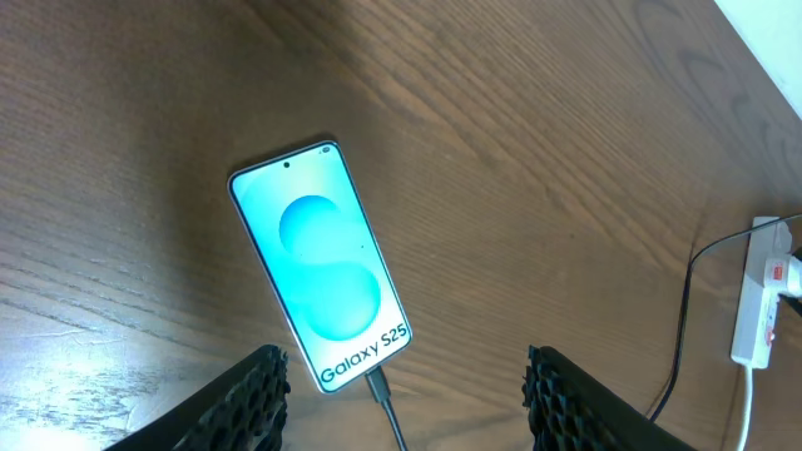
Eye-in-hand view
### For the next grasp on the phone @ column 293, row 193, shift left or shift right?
Easy: left.

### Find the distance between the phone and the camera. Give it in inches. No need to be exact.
Depth: 9 in.

